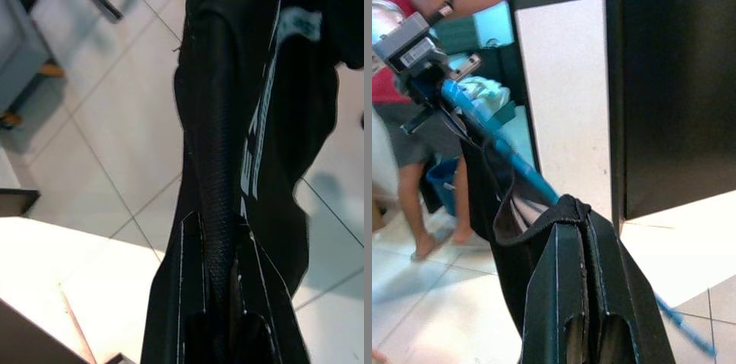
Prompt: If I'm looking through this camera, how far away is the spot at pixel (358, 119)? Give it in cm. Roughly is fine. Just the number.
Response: 83

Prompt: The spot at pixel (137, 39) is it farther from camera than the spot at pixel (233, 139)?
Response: yes

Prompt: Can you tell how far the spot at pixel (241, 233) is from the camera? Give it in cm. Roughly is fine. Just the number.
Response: 8

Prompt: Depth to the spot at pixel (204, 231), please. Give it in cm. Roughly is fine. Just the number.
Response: 8

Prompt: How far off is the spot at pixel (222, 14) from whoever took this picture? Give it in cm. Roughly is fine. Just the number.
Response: 10

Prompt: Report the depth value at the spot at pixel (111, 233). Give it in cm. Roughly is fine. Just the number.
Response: 115

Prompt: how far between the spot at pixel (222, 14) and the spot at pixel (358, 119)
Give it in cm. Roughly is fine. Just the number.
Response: 88

